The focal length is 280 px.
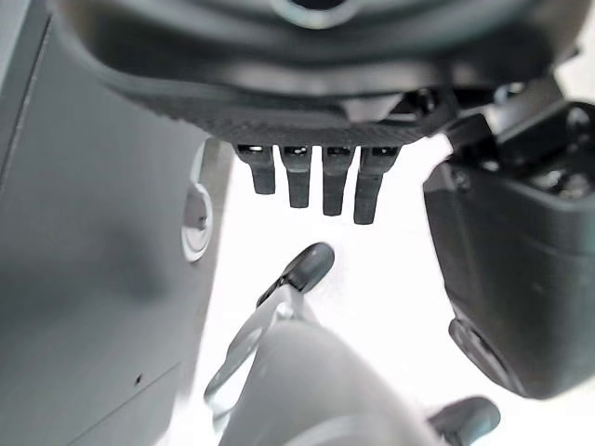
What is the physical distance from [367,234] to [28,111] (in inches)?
20.94

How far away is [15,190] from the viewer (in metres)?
0.141

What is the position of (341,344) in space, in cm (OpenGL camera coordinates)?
(1.9, -6.5, -16.3)

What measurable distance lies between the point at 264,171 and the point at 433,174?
91 mm

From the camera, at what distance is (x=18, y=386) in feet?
0.452

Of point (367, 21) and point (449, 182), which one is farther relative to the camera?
point (449, 182)

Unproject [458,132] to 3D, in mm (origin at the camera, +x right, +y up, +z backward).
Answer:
(34, 22, -63)

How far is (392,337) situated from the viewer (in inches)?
22.60

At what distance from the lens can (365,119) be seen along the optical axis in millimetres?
64

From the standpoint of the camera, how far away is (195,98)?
0.056 metres

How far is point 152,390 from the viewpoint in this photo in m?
0.277

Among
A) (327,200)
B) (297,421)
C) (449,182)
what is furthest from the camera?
(327,200)

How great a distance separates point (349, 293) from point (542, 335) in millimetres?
531

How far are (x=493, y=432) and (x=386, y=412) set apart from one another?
632 millimetres

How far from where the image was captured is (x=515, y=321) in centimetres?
6.7

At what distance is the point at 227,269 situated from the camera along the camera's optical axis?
570mm

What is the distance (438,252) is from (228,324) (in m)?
0.548

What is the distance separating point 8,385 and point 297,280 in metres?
0.444

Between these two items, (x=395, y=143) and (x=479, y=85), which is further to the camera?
(x=395, y=143)

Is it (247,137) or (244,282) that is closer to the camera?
(247,137)

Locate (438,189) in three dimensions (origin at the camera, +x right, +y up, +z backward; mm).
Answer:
(33, 11, -72)

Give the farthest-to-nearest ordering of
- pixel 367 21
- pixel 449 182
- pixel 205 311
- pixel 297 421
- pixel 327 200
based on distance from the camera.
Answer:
pixel 205 311 → pixel 327 200 → pixel 297 421 → pixel 449 182 → pixel 367 21

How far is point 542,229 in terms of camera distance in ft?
0.176
